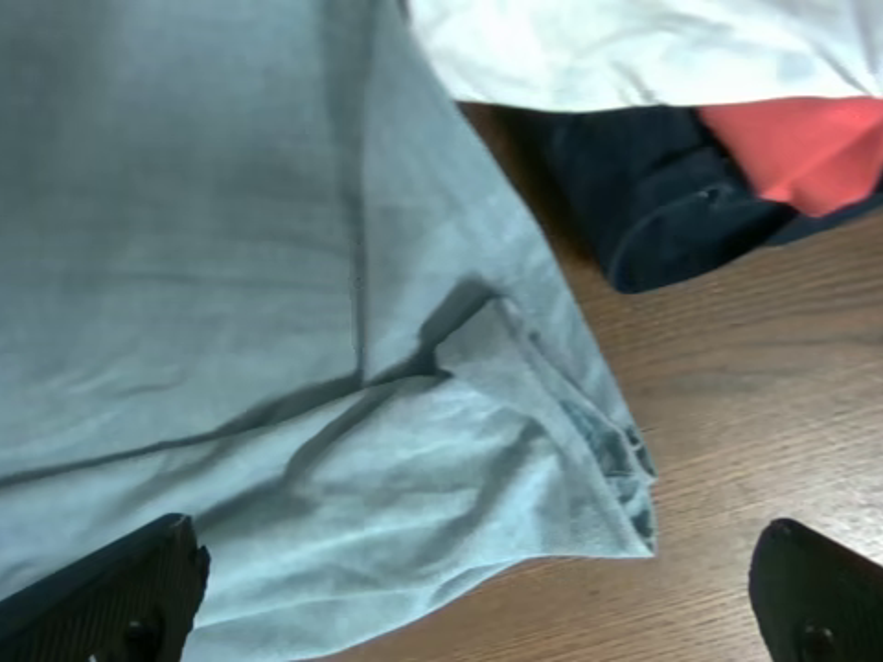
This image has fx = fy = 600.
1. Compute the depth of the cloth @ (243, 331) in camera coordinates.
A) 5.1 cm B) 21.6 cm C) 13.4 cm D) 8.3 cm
B)
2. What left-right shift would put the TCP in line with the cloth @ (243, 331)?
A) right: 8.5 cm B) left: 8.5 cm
B)
